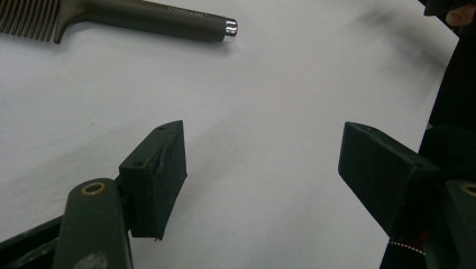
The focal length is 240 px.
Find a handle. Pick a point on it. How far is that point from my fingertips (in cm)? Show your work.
Where the fingertips would meet: pixel (259, 138), depth ≈ 11.2 cm
Handle: pixel (133, 14), depth ≈ 16.3 cm
Forward = object depth - fingertip depth = 16.3 - 11.2 = 5.1 cm
Right of the fingertips ≈ -8.1 cm
Down from the fingertips ≈ -8.3 cm
Distance = sqrt(forward^2 + right^2 + down^2) = sqrt(5.1^2 + (-8.1)^2 + (-8.3)^2) = 12.7 cm
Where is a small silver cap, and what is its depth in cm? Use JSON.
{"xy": [231, 25], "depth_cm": 18.6}
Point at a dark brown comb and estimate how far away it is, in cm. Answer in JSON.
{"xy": [28, 16], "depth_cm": 14.0}
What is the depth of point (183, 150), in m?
0.101
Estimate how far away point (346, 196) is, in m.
0.179
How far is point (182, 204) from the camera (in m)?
0.132
